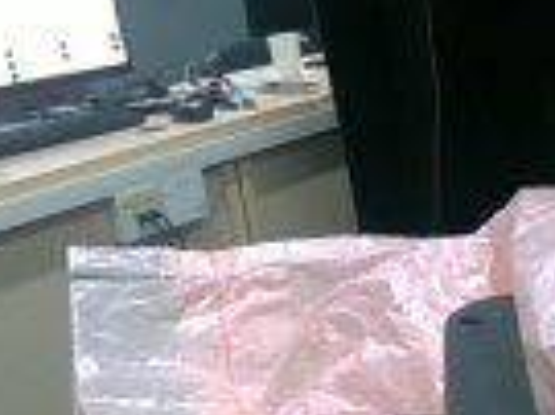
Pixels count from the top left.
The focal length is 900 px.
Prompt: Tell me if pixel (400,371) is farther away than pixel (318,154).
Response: no

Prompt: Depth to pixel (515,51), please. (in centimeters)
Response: approx. 150 centimeters

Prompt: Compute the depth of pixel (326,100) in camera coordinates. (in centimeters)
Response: approx. 180 centimeters

